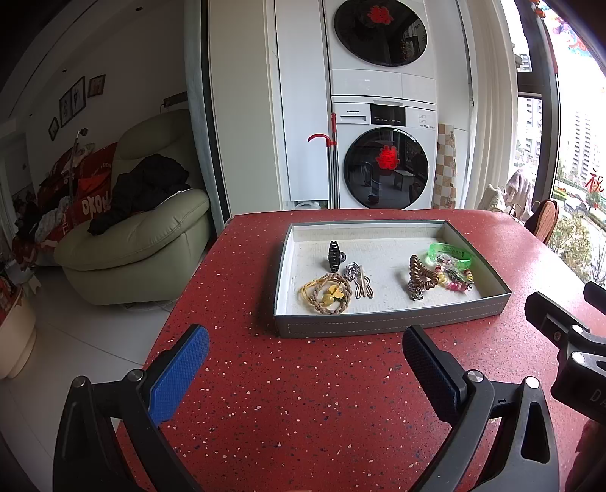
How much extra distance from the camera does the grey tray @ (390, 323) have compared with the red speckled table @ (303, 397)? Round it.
4 centimetres.
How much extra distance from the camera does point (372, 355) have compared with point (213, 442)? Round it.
7 centimetres.
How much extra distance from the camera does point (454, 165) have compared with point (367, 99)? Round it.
18 centimetres.
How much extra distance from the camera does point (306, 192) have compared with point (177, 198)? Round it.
42 centimetres.
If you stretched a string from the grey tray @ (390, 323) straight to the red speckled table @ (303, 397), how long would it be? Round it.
11 centimetres.
